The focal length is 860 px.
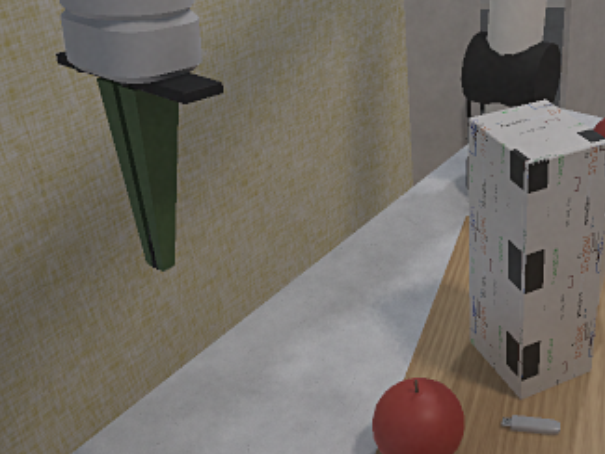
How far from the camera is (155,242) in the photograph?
49.9 centimetres

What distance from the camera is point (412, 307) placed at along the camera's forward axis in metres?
0.78

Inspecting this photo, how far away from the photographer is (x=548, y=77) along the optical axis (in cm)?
84.5

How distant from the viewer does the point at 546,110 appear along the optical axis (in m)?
0.61

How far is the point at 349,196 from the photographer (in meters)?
1.23

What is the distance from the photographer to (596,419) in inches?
24.70

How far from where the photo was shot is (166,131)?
471 mm
